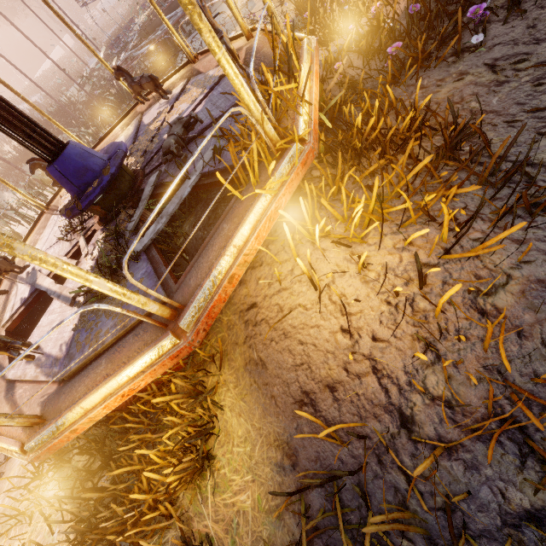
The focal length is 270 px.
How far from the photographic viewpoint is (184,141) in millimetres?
4176

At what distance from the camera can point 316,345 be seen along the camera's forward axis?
212 centimetres

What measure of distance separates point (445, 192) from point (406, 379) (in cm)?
157

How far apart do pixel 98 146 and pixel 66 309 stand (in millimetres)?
5642

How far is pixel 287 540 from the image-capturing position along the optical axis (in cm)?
204

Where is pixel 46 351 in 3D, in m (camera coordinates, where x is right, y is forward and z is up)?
(-3.02, 3.64, -1.04)

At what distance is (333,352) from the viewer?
2037 millimetres

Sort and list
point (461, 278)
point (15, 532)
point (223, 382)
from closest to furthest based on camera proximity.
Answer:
point (461, 278), point (223, 382), point (15, 532)

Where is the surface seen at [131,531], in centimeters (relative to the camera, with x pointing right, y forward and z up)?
(-132, 255, -242)

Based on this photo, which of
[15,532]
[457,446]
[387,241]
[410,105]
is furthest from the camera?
[15,532]

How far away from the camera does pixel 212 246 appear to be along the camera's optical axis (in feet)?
8.62

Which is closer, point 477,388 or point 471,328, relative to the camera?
point 477,388

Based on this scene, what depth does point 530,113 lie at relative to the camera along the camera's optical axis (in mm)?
2619

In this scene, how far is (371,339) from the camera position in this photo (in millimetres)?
1936

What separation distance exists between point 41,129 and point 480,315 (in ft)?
19.4

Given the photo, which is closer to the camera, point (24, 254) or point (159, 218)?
point (24, 254)

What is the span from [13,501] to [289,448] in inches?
185

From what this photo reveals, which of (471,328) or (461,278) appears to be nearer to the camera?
(471,328)

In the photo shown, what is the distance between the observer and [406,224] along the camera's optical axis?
2.27 meters

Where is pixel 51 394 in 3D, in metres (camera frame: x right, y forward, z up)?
(-2.45, 3.02, -1.35)

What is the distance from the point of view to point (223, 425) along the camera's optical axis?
8.72ft

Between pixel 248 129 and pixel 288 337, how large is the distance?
2.60m

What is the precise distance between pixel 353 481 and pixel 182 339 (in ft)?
5.23
